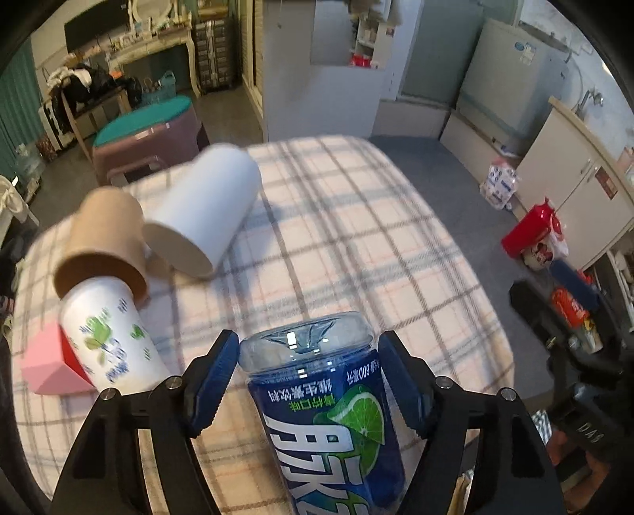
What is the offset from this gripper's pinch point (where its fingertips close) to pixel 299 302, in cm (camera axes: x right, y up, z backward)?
(-0.6, 1.0, -6.1)

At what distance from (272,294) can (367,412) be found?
12.4 centimetres

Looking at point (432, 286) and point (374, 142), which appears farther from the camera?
point (374, 142)

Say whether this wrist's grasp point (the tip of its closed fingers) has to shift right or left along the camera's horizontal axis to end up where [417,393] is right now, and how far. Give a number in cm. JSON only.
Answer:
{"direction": "right", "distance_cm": 3.8}

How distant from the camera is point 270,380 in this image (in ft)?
0.314

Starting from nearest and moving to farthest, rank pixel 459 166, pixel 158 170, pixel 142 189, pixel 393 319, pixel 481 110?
pixel 393 319 < pixel 142 189 < pixel 158 170 < pixel 481 110 < pixel 459 166

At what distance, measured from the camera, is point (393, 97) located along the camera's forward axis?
1.056m

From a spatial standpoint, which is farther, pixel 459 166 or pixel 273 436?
pixel 459 166

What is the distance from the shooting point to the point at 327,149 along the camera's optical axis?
295 millimetres

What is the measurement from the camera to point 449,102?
1.105 meters

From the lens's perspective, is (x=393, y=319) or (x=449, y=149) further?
(x=449, y=149)

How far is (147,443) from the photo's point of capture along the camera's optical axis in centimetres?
12.2

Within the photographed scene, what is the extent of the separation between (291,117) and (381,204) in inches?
40.92

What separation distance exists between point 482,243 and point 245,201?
1.150 m

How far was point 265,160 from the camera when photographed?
10.85 inches

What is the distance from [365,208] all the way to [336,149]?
0.372ft

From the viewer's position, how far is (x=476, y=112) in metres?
0.965

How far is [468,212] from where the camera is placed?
3.349ft

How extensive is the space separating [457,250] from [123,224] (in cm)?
31.5

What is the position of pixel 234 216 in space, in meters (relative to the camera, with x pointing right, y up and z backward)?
(-0.058, 0.043, -0.182)

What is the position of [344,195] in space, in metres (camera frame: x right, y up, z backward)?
(0.040, 0.082, -0.253)

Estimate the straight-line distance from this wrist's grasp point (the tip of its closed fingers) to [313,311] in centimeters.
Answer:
5.8

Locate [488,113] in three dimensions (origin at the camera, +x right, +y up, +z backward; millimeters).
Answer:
(1048, 916, -893)

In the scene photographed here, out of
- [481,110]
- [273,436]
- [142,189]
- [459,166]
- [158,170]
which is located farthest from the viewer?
[459,166]

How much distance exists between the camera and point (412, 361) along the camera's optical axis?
0.088 m

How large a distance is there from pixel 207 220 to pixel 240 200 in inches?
1.60

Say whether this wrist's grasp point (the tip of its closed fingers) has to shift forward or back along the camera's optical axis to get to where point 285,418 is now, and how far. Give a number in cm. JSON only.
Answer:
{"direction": "back", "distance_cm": 4.2}
